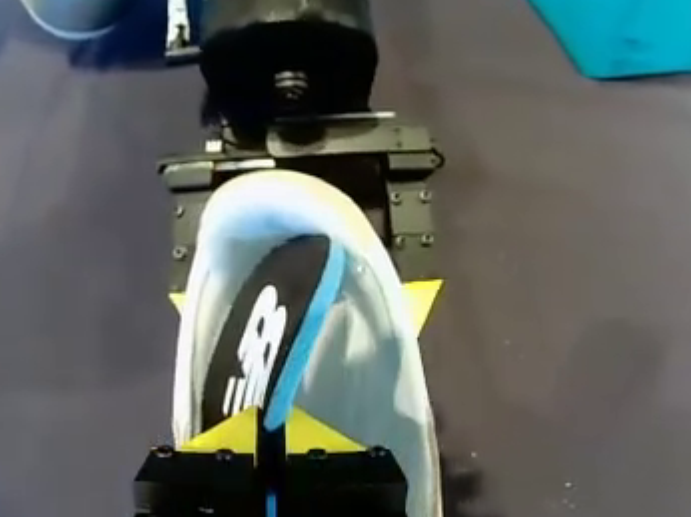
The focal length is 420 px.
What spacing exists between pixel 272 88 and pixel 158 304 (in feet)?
0.475

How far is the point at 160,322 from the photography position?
222mm

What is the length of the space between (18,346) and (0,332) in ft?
0.077

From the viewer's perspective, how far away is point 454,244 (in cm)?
23.0

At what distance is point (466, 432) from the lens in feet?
0.667

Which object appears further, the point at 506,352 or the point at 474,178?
the point at 474,178

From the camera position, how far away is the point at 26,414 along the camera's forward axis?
20.5 centimetres

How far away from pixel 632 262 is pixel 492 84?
148mm

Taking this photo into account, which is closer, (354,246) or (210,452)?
(210,452)

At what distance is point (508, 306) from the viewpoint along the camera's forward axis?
220mm

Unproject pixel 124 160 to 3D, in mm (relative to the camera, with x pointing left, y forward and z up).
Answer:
(148, 253, 68)

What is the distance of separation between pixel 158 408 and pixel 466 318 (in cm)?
17.7

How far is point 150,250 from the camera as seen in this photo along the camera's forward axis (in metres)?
0.234

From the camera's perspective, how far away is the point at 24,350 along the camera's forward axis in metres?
0.218

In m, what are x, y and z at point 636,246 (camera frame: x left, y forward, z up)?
(-0.191, 0.226, 0.007)

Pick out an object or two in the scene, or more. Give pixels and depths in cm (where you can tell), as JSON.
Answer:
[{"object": "insole", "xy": [276, 332], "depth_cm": 11.1}, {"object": "shoe", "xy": [386, 384]}]

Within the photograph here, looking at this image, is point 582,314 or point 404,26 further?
point 404,26

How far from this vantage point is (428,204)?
195 mm
